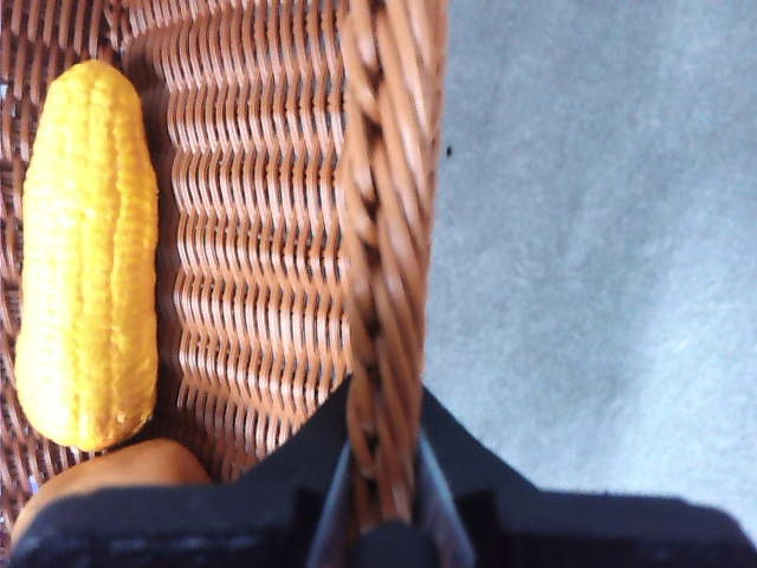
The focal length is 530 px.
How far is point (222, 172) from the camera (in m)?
0.193
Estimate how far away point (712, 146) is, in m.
0.207
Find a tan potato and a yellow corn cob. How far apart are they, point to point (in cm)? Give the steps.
Tan potato: pixel (112, 466), depth ≈ 19.8 cm
Yellow corn cob: pixel (85, 256), depth ≈ 19.0 cm
Gap in the image plane ≈ 7.8 cm
Depth gap = 19.8 - 19.0 = 0.8 cm
Total distance = √(gap in the image plane² + depth gap²) = √(7.8² + 0.8²) = 7.8 cm
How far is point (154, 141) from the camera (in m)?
0.213
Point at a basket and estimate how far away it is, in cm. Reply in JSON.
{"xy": [256, 236], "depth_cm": 18.6}
